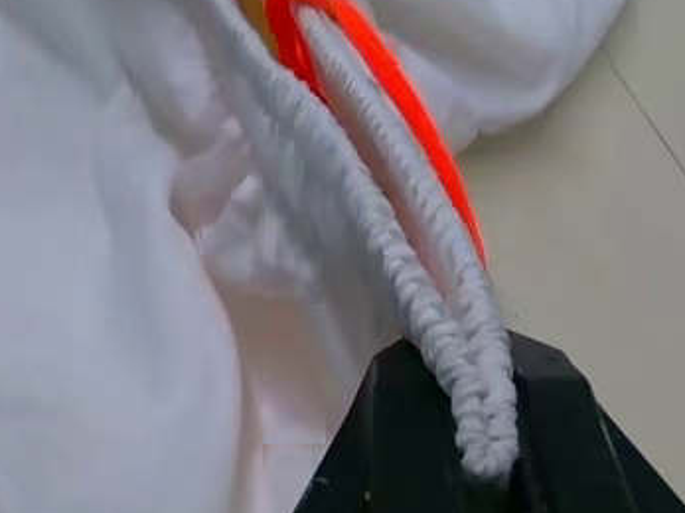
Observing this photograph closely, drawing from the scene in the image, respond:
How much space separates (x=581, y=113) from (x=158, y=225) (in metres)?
0.20

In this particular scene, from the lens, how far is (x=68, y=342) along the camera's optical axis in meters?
0.23

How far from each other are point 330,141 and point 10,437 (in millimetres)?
156

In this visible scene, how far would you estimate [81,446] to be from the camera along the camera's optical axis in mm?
204

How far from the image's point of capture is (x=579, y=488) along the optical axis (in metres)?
0.06

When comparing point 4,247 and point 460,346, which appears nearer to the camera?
point 460,346

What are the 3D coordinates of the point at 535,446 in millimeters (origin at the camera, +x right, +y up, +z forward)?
(16, -16, 63)

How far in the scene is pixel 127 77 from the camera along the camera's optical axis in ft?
0.85

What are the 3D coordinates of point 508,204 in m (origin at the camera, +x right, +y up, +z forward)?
(0.066, 0.020, 0.310)

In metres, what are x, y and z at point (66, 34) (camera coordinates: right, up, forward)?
(-0.095, 0.076, 0.275)

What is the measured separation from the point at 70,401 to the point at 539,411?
17.4 cm

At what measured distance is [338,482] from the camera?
62mm

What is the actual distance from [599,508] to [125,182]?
0.21 meters

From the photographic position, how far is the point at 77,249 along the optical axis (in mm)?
244

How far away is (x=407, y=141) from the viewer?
3.58 inches

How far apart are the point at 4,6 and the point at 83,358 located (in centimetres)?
15.6

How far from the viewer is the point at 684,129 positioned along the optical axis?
1.164ft

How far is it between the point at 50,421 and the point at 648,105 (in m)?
0.29

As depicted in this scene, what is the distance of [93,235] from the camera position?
0.807 feet
